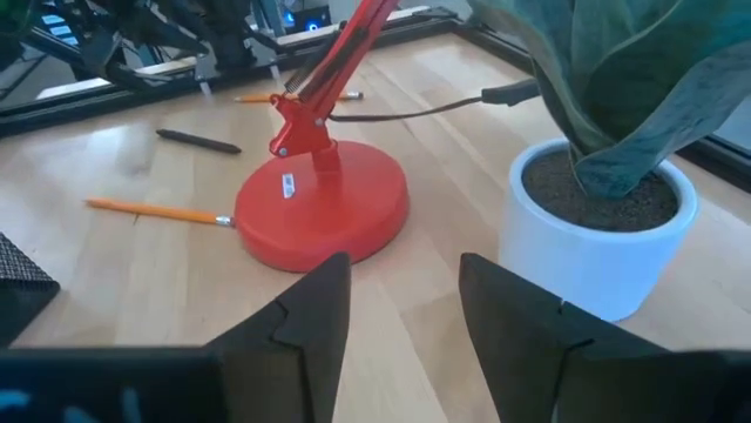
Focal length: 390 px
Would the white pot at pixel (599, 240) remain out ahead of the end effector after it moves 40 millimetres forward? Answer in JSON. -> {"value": true}
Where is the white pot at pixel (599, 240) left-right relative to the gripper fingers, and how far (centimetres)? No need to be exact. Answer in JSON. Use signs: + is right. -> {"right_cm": 10}
